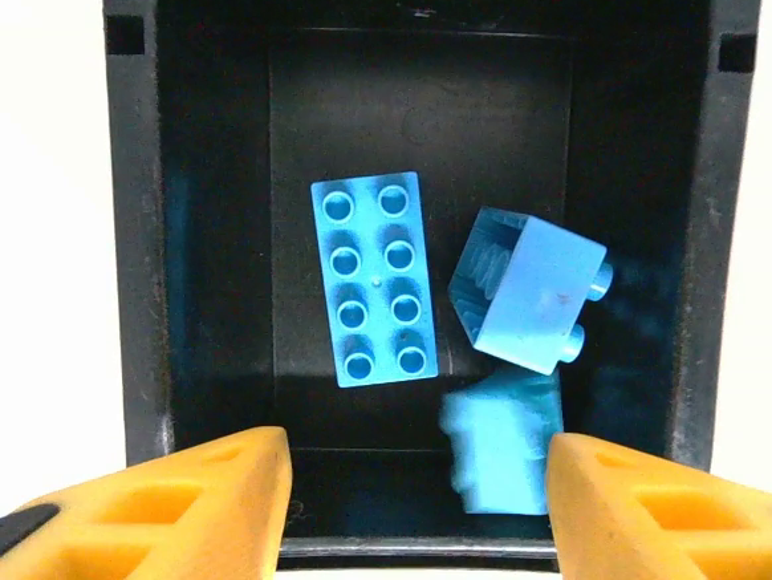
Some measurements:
what in-plane offset gets the end effector aligned with the black bin near column 133, row 275 in the wrist cam view
Answer in centimetres. Answer in JSON. Use signs: + is right and up. -> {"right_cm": -5.5, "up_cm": 2.7}
Distance the end effector must still advance to come level with the black bin near column 133, row 275 (centimetres)? Answer in JSON. -> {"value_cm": 1.9}
Looking down the gripper's axis, how far ahead of the tips is the blurry blue brick near column 503, row 454 (centimetres)? Answer in JSON. -> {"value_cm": 3.7}
Tell me the sideways distance I'd have to cover to line up with the blurry blue brick near column 503, row 454. Answer in centimetres. Answer in JSON. Use signs: + is right. -> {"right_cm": 2.3}
